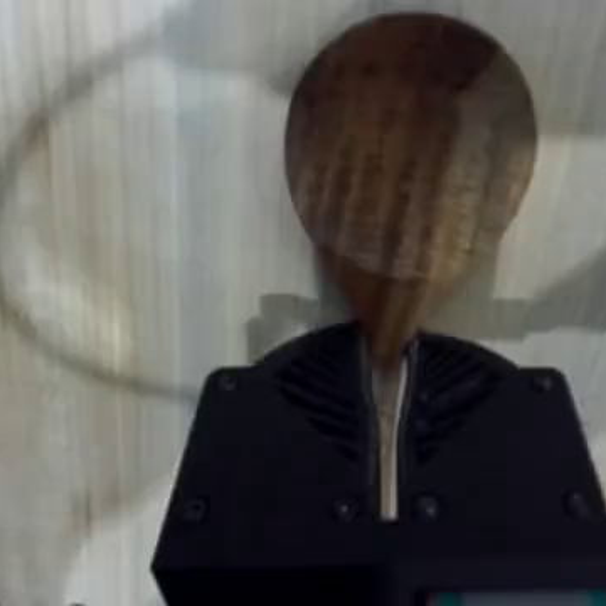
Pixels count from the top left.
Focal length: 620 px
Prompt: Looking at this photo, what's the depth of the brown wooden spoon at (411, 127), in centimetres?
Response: 17.7 cm

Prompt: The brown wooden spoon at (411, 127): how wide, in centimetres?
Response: 7.7 cm

